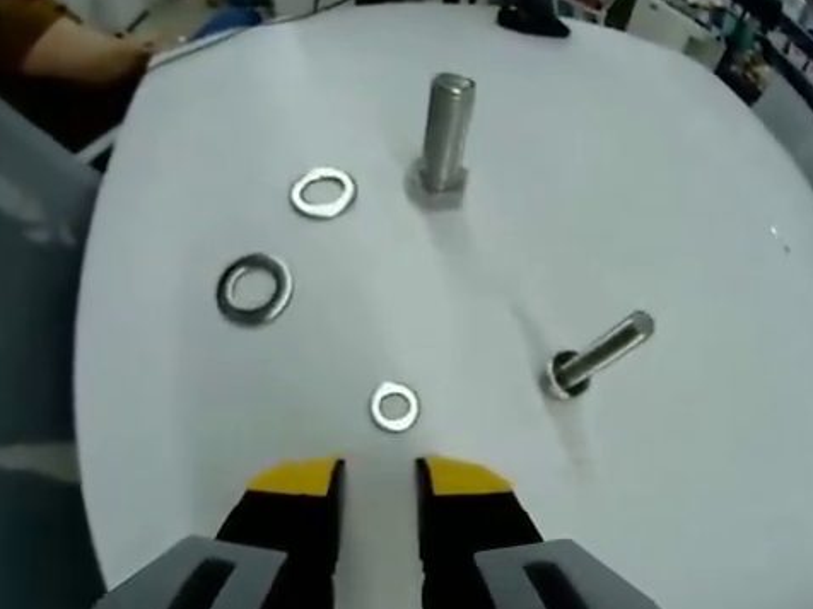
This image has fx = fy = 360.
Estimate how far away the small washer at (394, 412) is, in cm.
13.7
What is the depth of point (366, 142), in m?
0.206
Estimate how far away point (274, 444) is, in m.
0.128
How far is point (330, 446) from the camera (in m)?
0.128
